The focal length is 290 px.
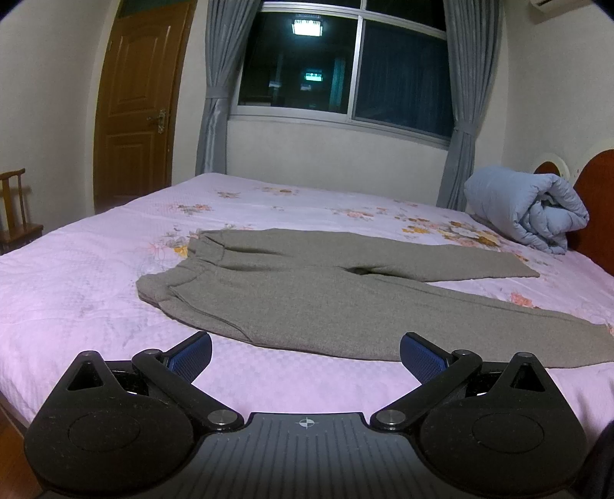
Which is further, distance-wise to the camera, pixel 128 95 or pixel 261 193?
pixel 128 95

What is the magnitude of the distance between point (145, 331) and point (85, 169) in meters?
2.313

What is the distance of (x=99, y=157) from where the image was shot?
170.5cm

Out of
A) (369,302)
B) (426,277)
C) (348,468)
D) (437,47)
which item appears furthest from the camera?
(437,47)

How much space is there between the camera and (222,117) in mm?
1588

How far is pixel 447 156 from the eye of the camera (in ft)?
5.689

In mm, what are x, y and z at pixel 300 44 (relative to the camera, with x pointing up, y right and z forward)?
(1531, -43, 1550)

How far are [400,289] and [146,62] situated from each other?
7.387 ft

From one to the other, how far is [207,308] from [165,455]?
0.946 ft

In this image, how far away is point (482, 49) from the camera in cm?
131.5

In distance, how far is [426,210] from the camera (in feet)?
4.122

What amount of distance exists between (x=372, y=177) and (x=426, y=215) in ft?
2.623

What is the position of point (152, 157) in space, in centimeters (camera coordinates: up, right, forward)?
(77.7, -109.2, 173.3)

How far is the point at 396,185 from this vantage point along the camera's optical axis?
183.1cm

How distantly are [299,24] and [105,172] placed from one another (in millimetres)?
1802

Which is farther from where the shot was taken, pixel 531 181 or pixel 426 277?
pixel 531 181

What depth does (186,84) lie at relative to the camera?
155.2 centimetres

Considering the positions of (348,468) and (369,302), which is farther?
(369,302)

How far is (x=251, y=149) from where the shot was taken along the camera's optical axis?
5.788 feet

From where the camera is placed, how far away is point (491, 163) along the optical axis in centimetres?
173.4

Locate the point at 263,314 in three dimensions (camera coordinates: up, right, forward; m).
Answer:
(-0.053, -0.050, 0.324)

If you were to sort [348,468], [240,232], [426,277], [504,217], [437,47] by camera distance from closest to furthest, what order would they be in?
[348,468] < [426,277] < [240,232] < [504,217] < [437,47]

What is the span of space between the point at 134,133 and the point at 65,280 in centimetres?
189.0
